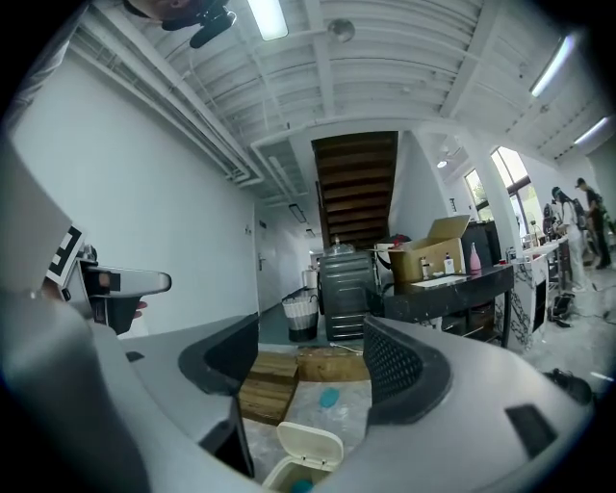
Operator: distance camera pixel (218,142)
Tell me briefly.
Robot: About 4.1 feet.
Operator: does the camera sit more than 2.9 feet from pixel (285,159)
Robot: Yes
Operator: Depth of pixel (361,257) from the viewer? Tell me briefly.
Robot: Depth: 4.3 feet.
Operator: Next, the distance between pixel (285,159) and pixel (361,257). Tell me briefly.
Robot: About 6.3 feet, straight-line.
Operator: Could you estimate how far pixel (328,144) is from the camera? Tell me briefly.
Robot: 5.7 feet, roughly.
Operator: Give the 3D distance separating pixel (221,308) and pixel (296,301). Tell me briefly.
Robot: I'd say 3.0 feet.
Operator: When you look at this picture and think about how far things are from the camera, which would you say is nearer, pixel (441,200) or pixel (221,308)? Tell me briefly.
Robot: Pixel (441,200), it seems.
Operator: Give the depth of pixel (296,301) relative to the camera. Tell me briefly.
Robot: 5.3 feet or so.
